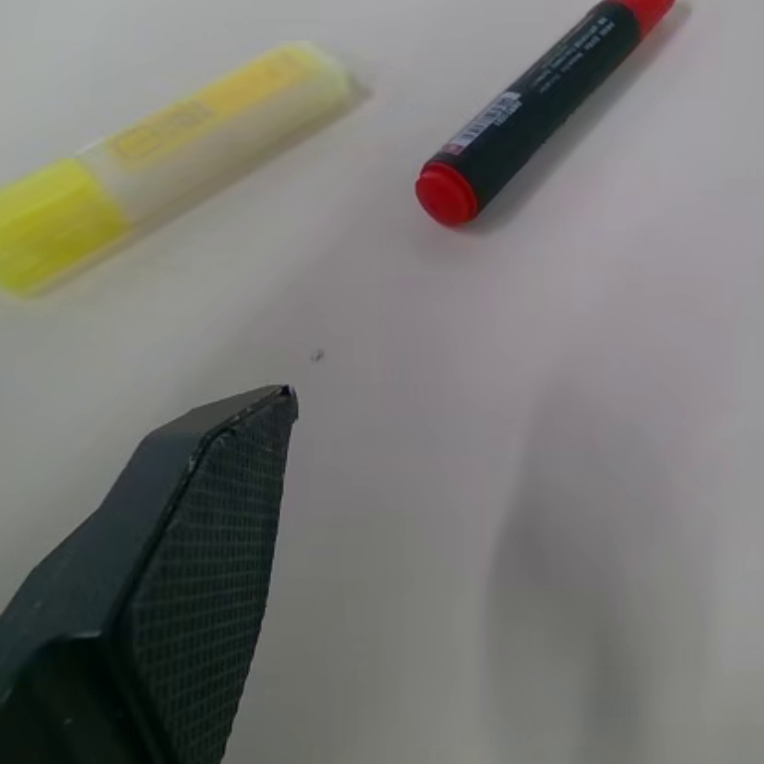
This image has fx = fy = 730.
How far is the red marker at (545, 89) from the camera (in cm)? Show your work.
Real size: about 1.7 cm
Opposite edges: (526, 70), (569, 113)
Size in the image = sqrt((569 - 526)^2 + (113 - 70)^2) = 61 px
Distance = focal length * real size / size in the image = 730 * 1.7 / 61 = 20.3 cm
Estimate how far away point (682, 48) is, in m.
0.24
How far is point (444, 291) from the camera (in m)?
0.18
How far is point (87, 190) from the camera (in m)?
0.18
